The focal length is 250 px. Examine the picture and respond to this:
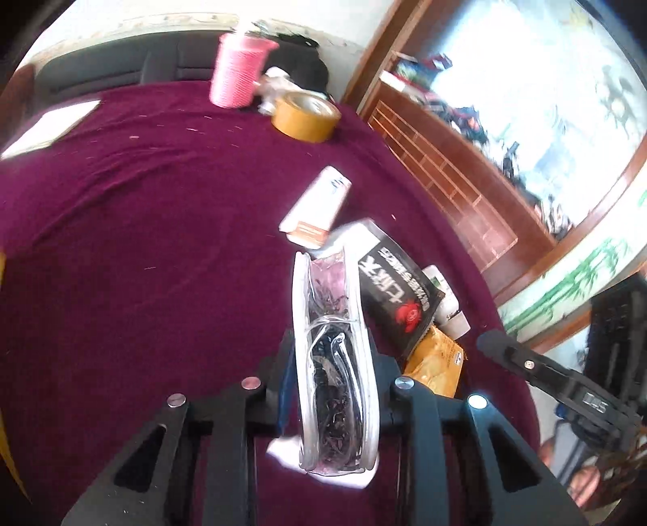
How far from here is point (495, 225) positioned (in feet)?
2.374

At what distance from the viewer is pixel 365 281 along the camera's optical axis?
206 millimetres

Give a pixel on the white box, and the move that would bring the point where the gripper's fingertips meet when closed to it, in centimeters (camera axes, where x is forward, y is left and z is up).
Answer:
(318, 204), offset (12.1, 0.6, 10.6)

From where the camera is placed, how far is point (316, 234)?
22.8 centimetres

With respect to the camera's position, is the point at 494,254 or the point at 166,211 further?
the point at 494,254

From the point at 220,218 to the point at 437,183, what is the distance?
91.6 centimetres

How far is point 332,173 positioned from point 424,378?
0.257 metres

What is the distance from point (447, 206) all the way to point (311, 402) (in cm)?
97.7

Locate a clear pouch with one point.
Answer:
(334, 364)

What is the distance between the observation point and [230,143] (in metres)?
0.290

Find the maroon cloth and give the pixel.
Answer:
(134, 251)

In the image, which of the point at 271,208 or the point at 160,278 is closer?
the point at 160,278

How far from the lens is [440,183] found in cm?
86.5

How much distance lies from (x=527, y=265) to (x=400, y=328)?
0.801 metres

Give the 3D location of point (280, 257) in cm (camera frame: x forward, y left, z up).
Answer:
(21.5, 3.9, 1.4)

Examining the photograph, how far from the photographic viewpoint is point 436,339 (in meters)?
0.193

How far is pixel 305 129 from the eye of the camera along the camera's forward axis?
34.8cm

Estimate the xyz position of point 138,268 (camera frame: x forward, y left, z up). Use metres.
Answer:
(0.156, 0.148, 0.004)

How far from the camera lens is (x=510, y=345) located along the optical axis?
0.120 meters

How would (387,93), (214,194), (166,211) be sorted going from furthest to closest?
(387,93) > (214,194) > (166,211)

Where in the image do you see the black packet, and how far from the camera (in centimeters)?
(394, 291), 20.1 centimeters
